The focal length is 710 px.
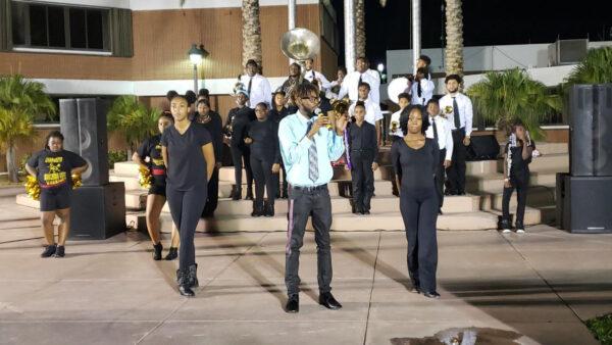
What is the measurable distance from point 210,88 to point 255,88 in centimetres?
1412

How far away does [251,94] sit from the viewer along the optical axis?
12.7 metres

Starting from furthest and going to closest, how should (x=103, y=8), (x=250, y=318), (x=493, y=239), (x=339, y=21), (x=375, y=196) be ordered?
(x=339, y=21) > (x=103, y=8) > (x=375, y=196) > (x=493, y=239) > (x=250, y=318)

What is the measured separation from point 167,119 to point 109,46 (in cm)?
1912

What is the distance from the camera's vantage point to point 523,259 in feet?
28.3

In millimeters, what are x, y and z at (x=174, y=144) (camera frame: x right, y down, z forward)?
(-1315, -281, 7105)

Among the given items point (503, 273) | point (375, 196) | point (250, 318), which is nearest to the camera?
point (250, 318)

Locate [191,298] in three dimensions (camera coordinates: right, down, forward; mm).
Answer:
(-1143, 1255, 7055)

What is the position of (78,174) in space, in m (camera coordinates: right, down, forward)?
(-3.13, 0.02, 9.72)

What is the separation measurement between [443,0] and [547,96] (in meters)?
24.4

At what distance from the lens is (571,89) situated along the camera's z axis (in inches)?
423

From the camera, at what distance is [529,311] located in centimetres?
627

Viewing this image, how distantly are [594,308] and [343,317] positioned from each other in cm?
225

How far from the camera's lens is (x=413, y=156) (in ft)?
22.9

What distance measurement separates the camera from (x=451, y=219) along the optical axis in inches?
434

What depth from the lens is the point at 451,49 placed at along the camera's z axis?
802 inches

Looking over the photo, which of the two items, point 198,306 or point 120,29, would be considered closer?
point 198,306

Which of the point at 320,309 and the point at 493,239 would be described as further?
the point at 493,239

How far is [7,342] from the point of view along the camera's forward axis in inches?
224

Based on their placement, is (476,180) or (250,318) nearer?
(250,318)

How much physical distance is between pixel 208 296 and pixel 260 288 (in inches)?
23.1

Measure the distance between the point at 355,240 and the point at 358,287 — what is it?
9.89ft

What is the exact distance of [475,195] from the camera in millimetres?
12156
